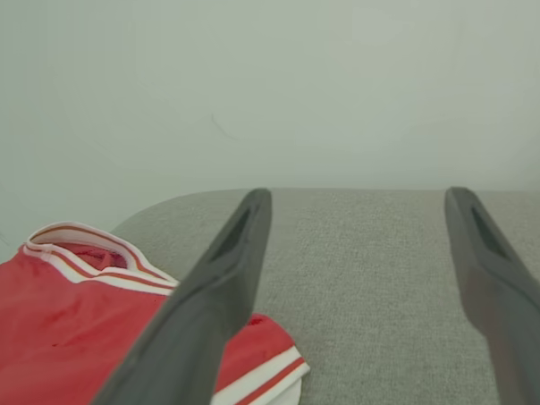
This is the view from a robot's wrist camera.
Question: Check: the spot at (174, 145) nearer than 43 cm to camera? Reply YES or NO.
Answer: NO.

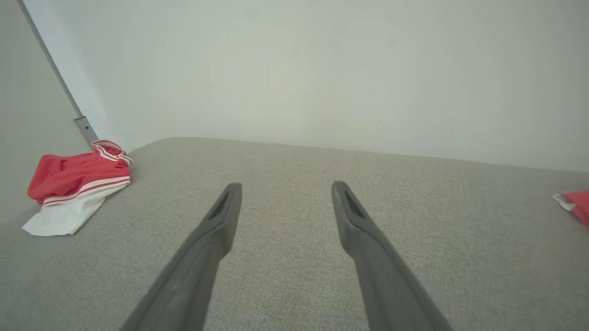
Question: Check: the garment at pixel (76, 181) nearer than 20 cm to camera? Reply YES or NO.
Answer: NO.

